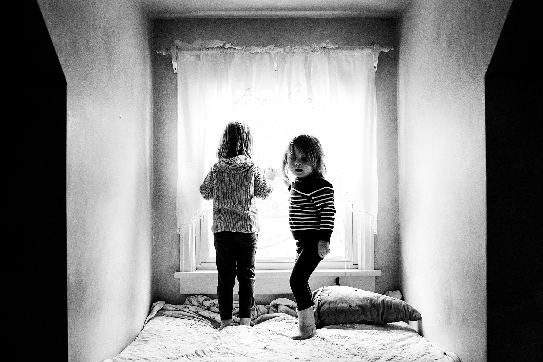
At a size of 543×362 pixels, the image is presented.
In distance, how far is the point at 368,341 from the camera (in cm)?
207

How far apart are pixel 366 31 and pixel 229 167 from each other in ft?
4.40

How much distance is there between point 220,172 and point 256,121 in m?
0.47

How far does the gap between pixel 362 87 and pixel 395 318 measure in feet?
4.68

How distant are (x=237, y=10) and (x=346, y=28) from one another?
29.0 inches

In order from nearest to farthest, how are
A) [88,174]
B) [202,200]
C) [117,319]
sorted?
[88,174] → [117,319] → [202,200]

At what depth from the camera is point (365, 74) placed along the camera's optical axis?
267 cm

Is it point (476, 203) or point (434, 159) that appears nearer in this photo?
point (476, 203)

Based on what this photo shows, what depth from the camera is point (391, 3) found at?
8.38ft

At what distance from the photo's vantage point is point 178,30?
9.08ft

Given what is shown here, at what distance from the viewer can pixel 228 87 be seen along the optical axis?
2.66 metres

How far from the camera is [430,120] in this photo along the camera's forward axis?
2.17 meters

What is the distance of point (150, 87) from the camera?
271cm

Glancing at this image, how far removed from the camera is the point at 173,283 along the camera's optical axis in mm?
2756

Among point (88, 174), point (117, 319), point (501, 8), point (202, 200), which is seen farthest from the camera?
point (202, 200)

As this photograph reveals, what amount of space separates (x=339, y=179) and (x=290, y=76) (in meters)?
0.73

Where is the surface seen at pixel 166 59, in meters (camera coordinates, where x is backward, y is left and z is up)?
(-2.77, 0.71, 0.82)

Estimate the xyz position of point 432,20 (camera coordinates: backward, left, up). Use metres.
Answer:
(-2.13, -0.83, 0.83)

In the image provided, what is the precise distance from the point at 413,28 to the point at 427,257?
4.39ft

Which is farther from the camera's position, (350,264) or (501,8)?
(350,264)

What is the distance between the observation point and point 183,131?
2.65m

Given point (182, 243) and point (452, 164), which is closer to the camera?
point (452, 164)

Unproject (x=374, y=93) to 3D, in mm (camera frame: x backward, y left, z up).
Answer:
(-2656, -666, 568)
